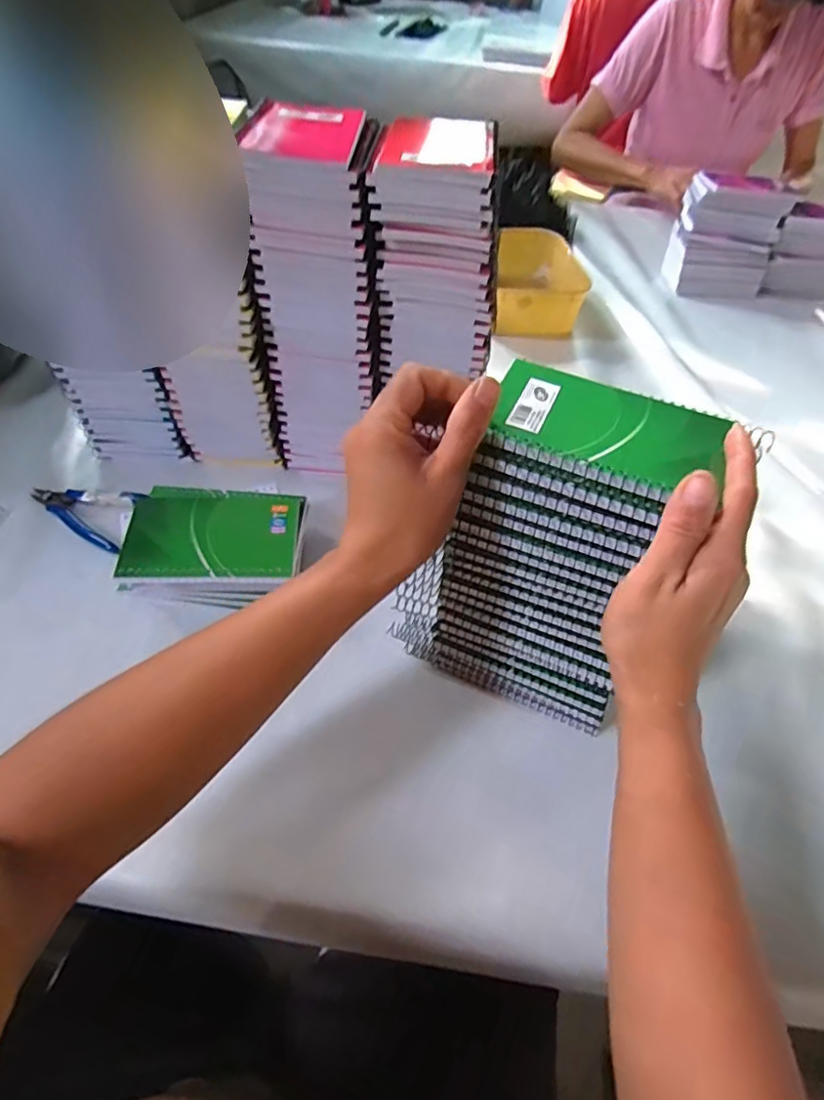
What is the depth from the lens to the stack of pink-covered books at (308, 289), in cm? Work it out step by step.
Edges: (308, 106), (305, 471)
Real size across the line of sight: about 33.9 cm
Apparent size = sqrt((308 - 305)^2 + (471 - 106)^2) = 365 px
Focal length: about 570 px
Depth = focal length * real size / apparent size = 570 * 33.9 / 365 = 52.9 cm
